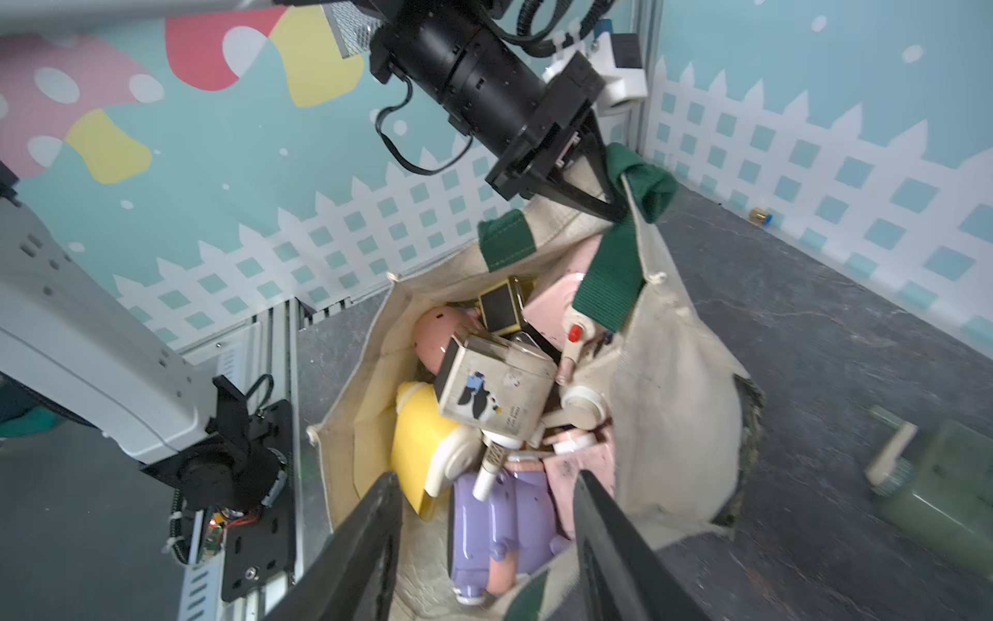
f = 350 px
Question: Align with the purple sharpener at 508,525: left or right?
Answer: right

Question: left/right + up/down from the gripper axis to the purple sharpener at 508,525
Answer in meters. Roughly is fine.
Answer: 0.01 to the right, 0.15 down

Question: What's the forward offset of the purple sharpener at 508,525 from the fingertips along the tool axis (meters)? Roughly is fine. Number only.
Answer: 0.09

